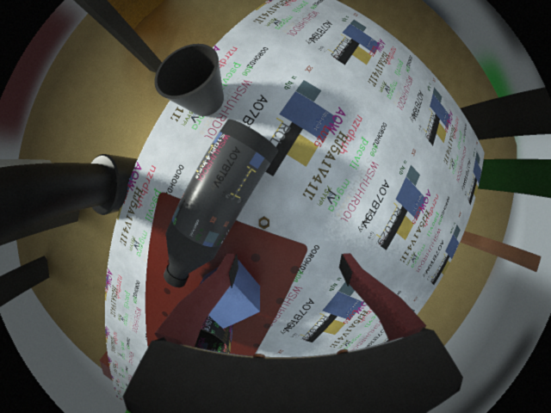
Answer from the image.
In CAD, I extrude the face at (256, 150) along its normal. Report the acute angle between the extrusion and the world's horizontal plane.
61 deg
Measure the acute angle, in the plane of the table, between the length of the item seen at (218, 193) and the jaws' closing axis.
58 deg
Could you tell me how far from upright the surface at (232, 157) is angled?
87 deg
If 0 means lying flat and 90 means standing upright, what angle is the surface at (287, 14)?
0 deg
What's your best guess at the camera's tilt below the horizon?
82 deg
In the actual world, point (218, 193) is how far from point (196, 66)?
0.15 m
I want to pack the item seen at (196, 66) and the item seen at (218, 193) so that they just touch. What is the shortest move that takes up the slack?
0.03 m
